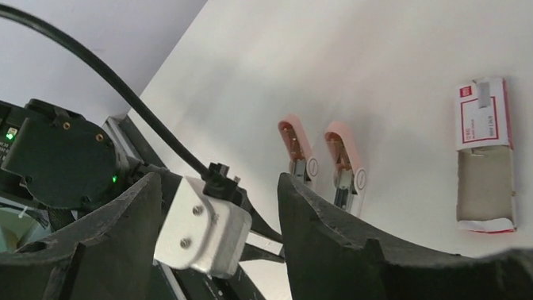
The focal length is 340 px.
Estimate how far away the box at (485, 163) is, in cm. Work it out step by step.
Real size: about 13.7 cm
Opposite edges: (484, 78), (486, 232)
Apparent size = sqrt((486 - 484)^2 + (232 - 78)^2) = 154 px
Depth = focal length * real size / apparent size = 340 * 13.7 / 154 = 30.2 cm
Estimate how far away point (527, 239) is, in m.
0.255
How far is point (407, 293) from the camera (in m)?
0.050
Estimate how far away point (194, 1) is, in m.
0.825
